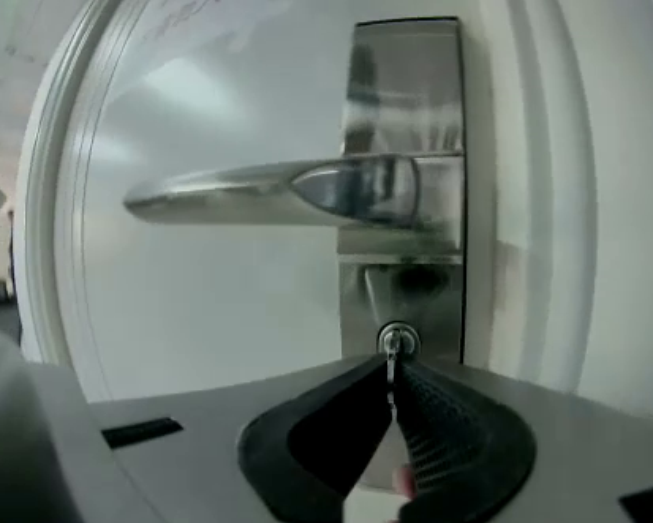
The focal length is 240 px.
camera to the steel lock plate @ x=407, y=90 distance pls About 10.4 cm
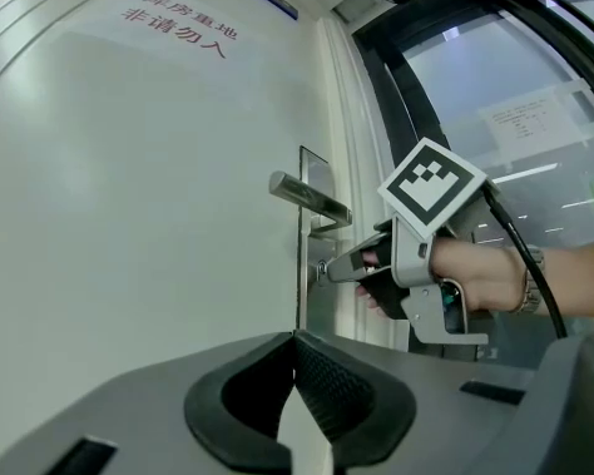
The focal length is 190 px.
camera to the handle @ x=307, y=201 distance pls About 18.8 cm
